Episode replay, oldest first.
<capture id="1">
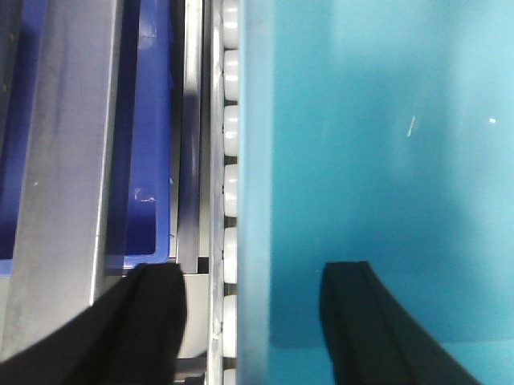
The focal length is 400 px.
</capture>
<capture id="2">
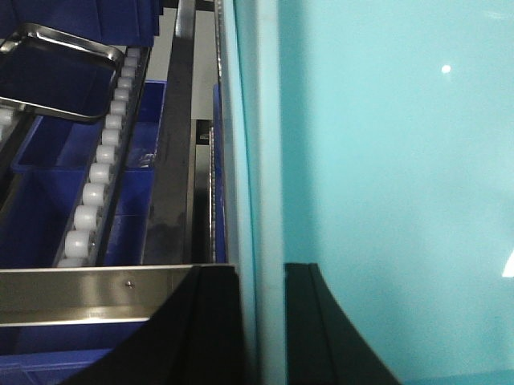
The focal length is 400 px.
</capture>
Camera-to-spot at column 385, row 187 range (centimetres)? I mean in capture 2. Somewhere near 20.2 centimeters.
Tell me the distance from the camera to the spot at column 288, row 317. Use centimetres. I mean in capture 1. Its depth is about 21.7 centimeters.
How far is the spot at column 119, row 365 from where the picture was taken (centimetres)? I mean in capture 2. 6.9 centimeters from the camera.
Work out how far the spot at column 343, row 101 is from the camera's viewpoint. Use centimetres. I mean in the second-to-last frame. 21.2 centimeters.
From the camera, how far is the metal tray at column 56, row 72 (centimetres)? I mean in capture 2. I'd say 60.4 centimeters.
